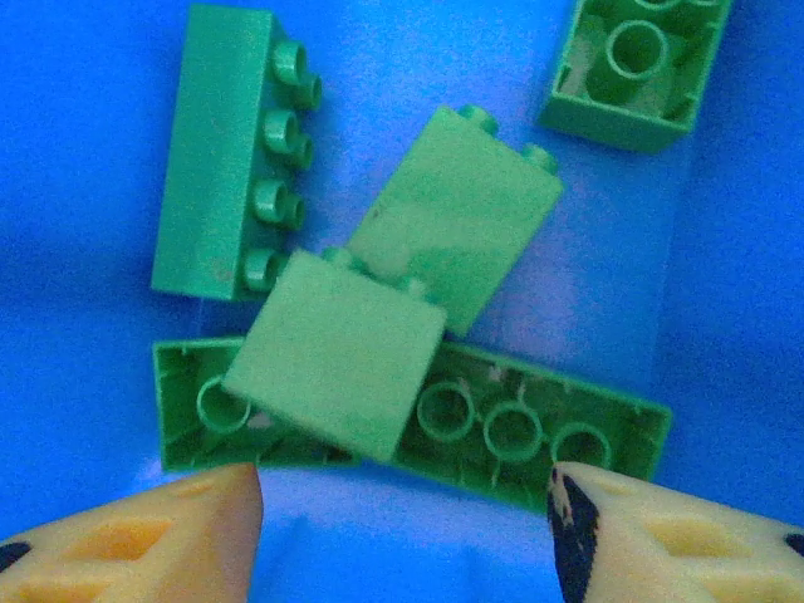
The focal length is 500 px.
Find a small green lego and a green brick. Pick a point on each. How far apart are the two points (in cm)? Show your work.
Small green lego: at (219, 421), depth ≈ 12.1 cm
Green brick: at (461, 206), depth ≈ 10.2 cm
Gap across the image ≈ 7.5 cm
Depth gap = 12.1 - 10.2 = 1.9 cm
Total distance = √(gap across the image² + depth gap²) = √(7.5² + 1.9²) = 7.7 cm
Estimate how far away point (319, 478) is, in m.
0.140
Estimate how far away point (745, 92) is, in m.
0.114
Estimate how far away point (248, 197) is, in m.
0.110
